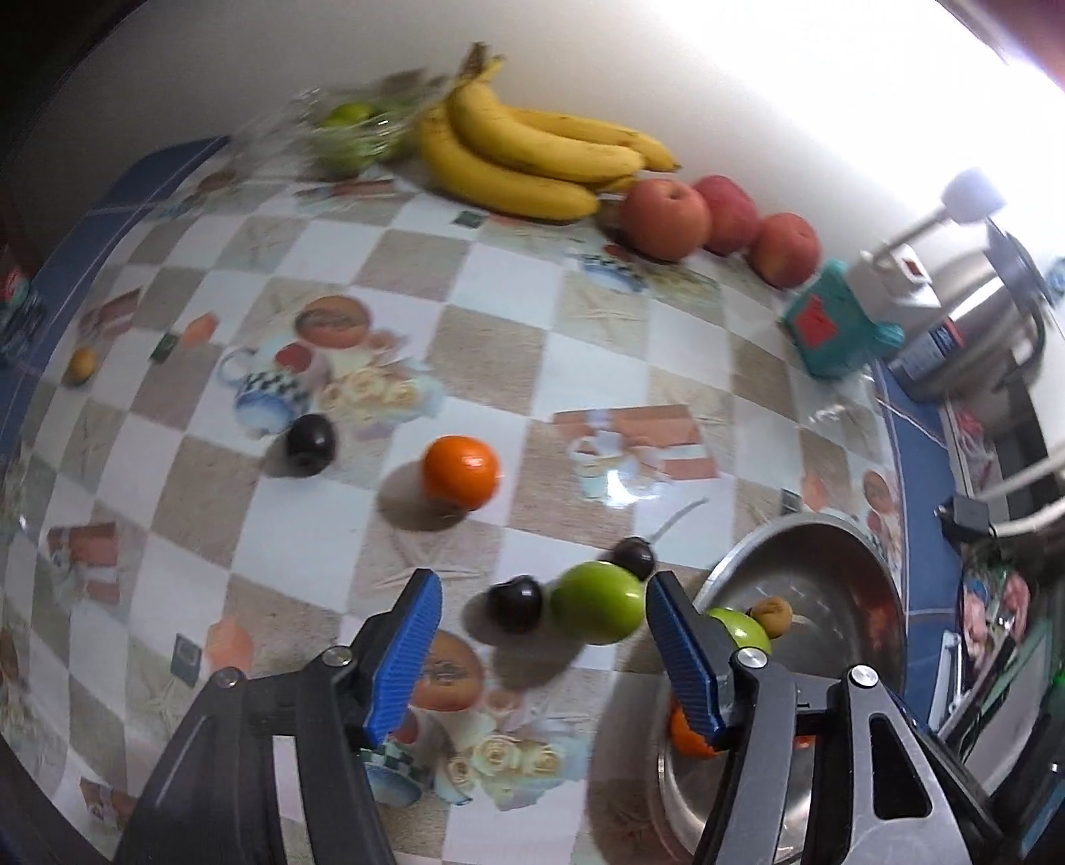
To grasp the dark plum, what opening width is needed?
0.026 m
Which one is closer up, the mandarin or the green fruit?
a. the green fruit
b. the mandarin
a. the green fruit
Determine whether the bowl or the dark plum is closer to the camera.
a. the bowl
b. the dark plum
b. the dark plum
